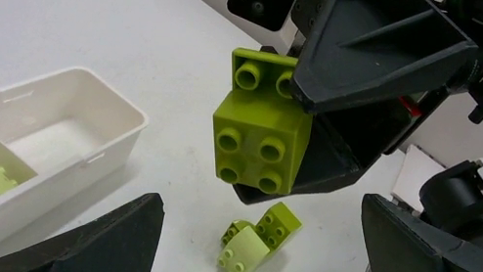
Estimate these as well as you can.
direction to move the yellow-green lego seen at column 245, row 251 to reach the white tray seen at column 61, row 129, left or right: left
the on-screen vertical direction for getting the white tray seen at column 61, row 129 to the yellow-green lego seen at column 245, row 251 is down
